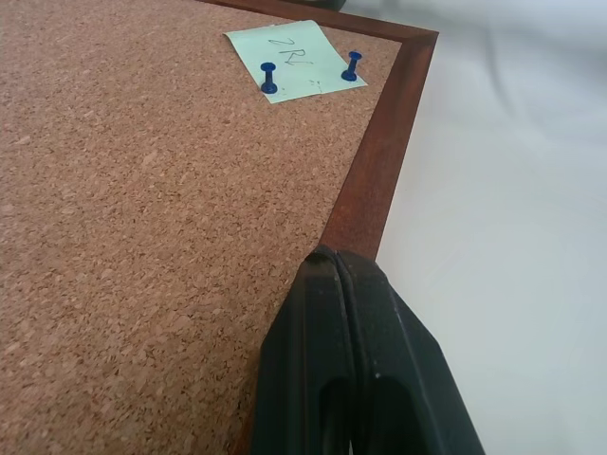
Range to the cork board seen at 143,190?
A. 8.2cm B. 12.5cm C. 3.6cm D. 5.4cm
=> B
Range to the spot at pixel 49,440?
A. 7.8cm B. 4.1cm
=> A
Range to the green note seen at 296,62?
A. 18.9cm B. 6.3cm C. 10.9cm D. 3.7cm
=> A
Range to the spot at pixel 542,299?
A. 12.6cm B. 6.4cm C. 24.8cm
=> A
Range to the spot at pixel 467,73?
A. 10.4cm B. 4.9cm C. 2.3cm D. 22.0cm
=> D
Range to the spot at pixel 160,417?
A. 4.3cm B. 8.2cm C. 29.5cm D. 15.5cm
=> B
